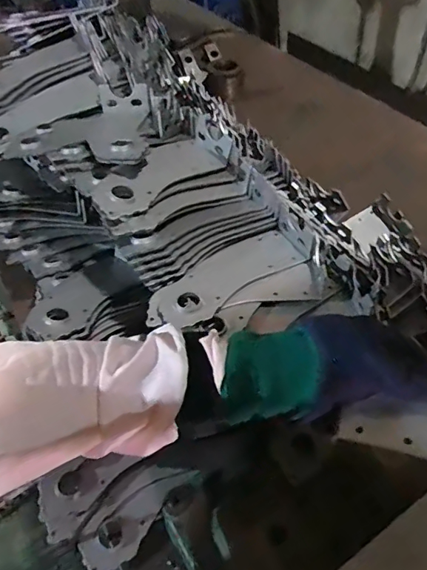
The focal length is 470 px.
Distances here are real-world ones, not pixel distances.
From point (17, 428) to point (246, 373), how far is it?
0.15 meters

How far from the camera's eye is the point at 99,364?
317 mm

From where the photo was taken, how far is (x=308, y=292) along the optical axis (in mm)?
467

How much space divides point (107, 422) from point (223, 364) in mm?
87

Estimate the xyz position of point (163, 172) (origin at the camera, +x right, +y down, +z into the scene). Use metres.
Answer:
(-0.053, -0.119, 0.499)

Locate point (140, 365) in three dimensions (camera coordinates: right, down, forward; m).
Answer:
(-0.048, 0.054, 0.316)

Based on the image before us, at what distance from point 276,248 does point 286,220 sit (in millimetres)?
38

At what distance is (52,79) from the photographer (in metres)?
0.65

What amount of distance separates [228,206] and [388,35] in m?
1.20

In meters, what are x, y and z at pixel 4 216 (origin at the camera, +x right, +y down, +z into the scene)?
(-0.283, -0.093, 0.653)

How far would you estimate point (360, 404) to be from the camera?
0.32 meters

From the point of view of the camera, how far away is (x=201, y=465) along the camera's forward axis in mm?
441

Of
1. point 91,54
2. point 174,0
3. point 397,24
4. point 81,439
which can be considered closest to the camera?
point 81,439

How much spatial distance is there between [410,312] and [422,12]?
106.6 centimetres

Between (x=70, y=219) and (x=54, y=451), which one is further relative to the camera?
(x=70, y=219)

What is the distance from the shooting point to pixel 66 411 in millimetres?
315

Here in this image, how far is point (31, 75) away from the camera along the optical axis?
64.1cm

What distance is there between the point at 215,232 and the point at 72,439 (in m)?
0.26

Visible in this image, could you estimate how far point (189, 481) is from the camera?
1.431ft

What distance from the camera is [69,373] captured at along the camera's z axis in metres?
0.31

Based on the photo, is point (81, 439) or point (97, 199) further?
point (97, 199)

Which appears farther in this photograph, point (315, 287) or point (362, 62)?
point (362, 62)

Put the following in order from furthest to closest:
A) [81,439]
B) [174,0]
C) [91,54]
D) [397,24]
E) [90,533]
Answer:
1. [174,0]
2. [397,24]
3. [91,54]
4. [90,533]
5. [81,439]
